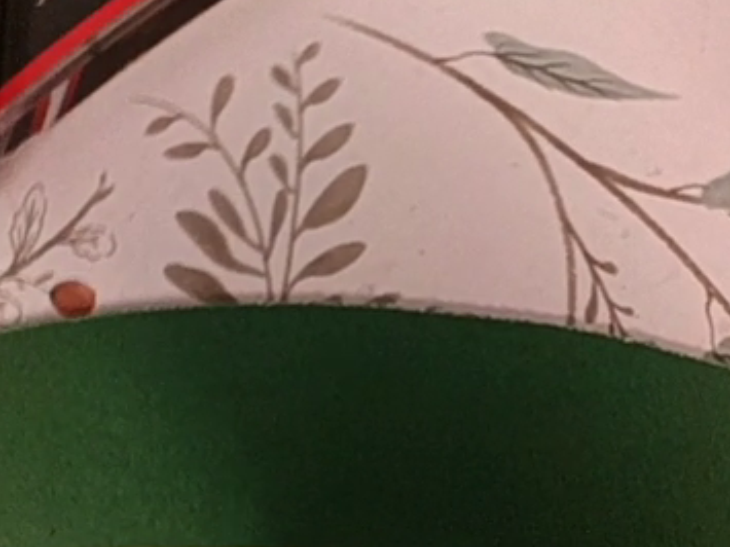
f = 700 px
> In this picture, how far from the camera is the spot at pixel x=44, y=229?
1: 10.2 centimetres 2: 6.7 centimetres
1: 10.2 centimetres
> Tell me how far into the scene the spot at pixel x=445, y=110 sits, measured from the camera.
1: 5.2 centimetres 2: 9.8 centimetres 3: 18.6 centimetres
2: 9.8 centimetres
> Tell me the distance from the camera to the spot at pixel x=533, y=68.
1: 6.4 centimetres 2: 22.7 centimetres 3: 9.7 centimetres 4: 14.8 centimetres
3: 9.7 centimetres
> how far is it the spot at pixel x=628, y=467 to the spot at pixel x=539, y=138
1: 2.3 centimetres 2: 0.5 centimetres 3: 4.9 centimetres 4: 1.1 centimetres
3: 4.9 centimetres
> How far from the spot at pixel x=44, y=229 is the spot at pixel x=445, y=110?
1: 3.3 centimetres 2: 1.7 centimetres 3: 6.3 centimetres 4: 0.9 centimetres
3: 6.3 centimetres
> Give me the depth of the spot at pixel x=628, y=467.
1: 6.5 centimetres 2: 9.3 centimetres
2: 9.3 centimetres
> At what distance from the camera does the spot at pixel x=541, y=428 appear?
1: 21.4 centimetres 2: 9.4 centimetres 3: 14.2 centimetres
2: 9.4 centimetres
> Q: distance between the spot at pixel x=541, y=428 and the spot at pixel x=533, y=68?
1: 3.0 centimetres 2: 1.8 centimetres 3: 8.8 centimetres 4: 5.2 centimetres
4: 5.2 centimetres
